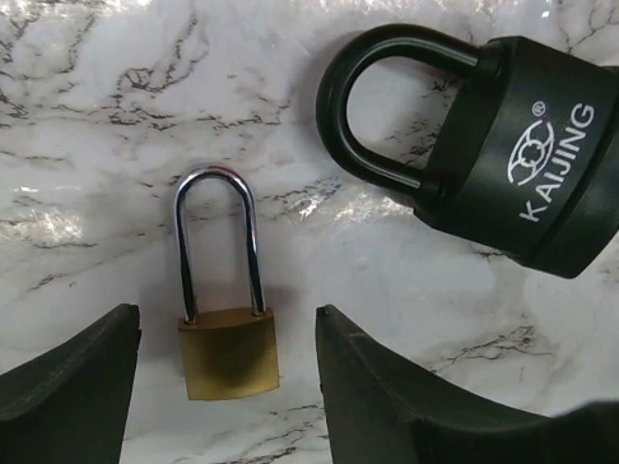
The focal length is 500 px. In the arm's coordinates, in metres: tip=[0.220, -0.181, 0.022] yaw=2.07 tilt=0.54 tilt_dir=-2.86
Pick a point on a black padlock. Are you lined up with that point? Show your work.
Black padlock: at (538, 170)
Spot straight below the gripper: (223, 300)
Offset right in the picture ≈ 0.080 m
Offset up in the picture ≈ 0.044 m
Picture right, in the arm's axes = (cos(yaw), sin(yaw)) = (cos(2.07), sin(2.07)) = (-0.479, 0.878)
Picture up, in the arm's axes = (-sin(yaw), cos(yaw)) = (-0.878, -0.479)
Move = offset right × picture right + offset up × picture up = 0.080 × (-0.479, 0.878) + 0.044 × (-0.878, -0.479) = (-0.077, 0.049) m
New position = tip + move = (0.220, -0.181) + (-0.077, 0.049) = (0.143, -0.132) m
Distance to move = √((-0.077)² + 0.049²) = 0.091 m
Lined up (within 0.02 m)? 0.091 ≥ 0.02, so no
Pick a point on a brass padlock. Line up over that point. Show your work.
Brass padlock: at (228, 344)
Spot straight below the gripper: (223, 300)
Offset right in the picture ≈ 0.001 m
Offset up in the picture ≈ -0.011 m
Picture right, in the arm's axes = (cos(yaw), sin(yaw)) = (cos(2.07), sin(2.07)) = (-0.479, 0.878)
Picture up, in the arm's axes = (-sin(yaw), cos(yaw)) = (-0.878, -0.479)
Move = offset right × picture right + offset up × picture up = 0.001 × (-0.479, 0.878) + (-0.011) × (-0.878, -0.479) = (0.009, 0.006) m
New position = tip + move = (0.220, -0.181) + (0.009, 0.006) = (0.229, -0.175) m
Distance to move = √(0.009² + 0.006²) = 0.011 m
Already lined up (within 0.02 m)? 0.011 < 0.02, so yes
